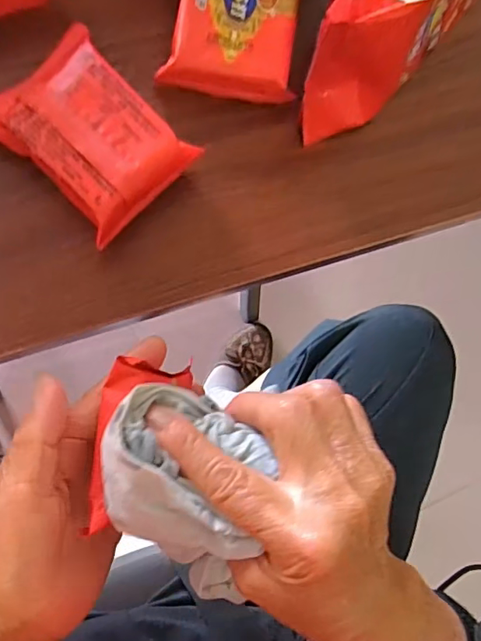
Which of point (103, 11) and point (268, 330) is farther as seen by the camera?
point (268, 330)

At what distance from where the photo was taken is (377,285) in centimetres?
102.0

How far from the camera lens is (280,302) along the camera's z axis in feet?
2.73

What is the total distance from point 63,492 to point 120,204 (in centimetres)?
14.0

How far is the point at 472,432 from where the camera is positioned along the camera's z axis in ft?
4.40

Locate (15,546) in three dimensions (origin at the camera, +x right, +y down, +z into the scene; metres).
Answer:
(-0.096, 0.096, 0.195)

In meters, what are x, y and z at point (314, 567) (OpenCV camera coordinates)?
(0.027, 0.094, 0.181)

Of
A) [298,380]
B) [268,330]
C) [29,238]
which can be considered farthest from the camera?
[268,330]

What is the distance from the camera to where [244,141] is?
310mm

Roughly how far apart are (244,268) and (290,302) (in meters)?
0.55

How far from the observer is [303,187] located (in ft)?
1.03

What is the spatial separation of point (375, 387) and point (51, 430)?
0.918 feet

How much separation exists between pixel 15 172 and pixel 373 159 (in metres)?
0.19

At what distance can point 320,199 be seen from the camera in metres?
0.32

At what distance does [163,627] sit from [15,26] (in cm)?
34.4

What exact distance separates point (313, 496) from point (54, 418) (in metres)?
0.11

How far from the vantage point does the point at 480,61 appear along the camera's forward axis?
357 mm

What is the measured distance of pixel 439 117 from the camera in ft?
1.14

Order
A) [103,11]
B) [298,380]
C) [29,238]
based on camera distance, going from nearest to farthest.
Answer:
[29,238]
[103,11]
[298,380]

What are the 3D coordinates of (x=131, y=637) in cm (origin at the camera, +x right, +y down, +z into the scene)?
(-6.8, 19.9, 28.3)

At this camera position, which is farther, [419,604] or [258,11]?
[258,11]

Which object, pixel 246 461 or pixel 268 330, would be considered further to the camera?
pixel 268 330

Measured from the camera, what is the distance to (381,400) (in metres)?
0.41
